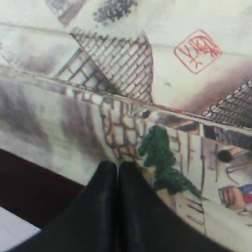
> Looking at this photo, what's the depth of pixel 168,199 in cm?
About 11.5 cm.
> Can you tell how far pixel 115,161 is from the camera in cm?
About 12.0 cm.
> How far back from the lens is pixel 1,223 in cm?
About 15.4 cm.
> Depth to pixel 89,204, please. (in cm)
About 8.3 cm.
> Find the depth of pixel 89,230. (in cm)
About 7.0 cm.
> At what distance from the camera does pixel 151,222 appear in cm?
About 7.5 cm.
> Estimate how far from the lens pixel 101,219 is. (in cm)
About 7.6 cm.
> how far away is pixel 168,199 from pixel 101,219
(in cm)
About 4.4 cm.
